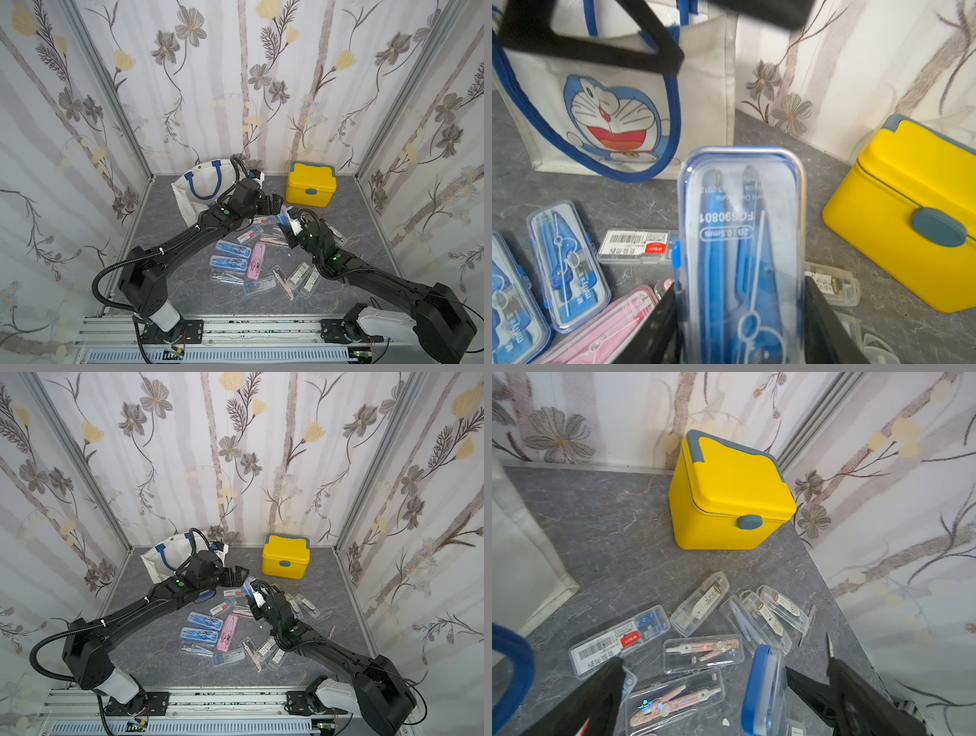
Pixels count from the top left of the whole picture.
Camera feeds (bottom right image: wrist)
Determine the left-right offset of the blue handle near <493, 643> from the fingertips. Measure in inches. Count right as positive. -5.5
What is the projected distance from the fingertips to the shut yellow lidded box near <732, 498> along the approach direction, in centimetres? 24.9
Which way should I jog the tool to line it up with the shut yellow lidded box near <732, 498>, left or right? right
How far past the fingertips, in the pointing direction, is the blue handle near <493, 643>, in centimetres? 2.4
